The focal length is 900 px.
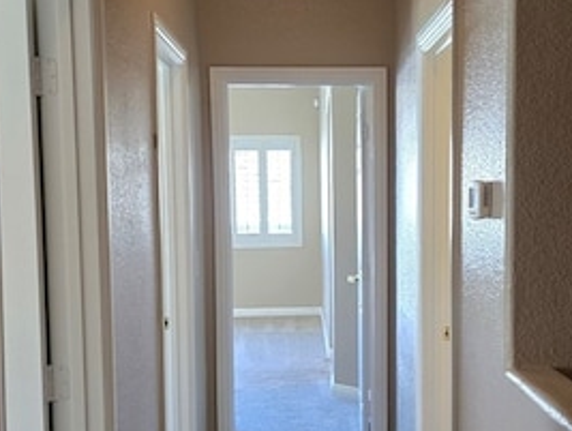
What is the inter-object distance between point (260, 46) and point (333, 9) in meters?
0.39

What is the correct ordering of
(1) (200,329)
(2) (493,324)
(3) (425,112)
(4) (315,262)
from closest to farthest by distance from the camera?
(2) (493,324), (3) (425,112), (1) (200,329), (4) (315,262)

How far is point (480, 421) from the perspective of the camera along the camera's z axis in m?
2.35

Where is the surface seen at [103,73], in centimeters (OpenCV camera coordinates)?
(-43, -34, 222)

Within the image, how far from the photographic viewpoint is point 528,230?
1992 millimetres

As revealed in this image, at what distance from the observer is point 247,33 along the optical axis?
437 cm

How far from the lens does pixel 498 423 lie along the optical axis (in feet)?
7.00

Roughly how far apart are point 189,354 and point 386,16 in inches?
72.7

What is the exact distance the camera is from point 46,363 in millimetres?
2120

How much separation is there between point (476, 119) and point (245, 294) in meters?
7.94

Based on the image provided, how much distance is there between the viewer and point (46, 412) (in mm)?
2117

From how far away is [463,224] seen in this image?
2.61 metres

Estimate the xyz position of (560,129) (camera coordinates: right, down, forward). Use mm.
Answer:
(613, -191, 1985)

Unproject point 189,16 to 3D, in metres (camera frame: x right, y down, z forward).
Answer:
(-0.41, -0.86, 4.01)

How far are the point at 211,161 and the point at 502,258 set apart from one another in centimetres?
249

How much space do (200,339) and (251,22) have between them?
1.53m

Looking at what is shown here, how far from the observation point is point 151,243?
2.89 meters

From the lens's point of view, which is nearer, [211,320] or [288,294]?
[211,320]

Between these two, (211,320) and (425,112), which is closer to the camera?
(425,112)

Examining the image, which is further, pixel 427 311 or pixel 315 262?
pixel 315 262

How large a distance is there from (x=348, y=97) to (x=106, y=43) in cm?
407

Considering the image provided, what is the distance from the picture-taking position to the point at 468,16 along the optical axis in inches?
98.6

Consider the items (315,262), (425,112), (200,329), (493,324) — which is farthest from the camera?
(315,262)
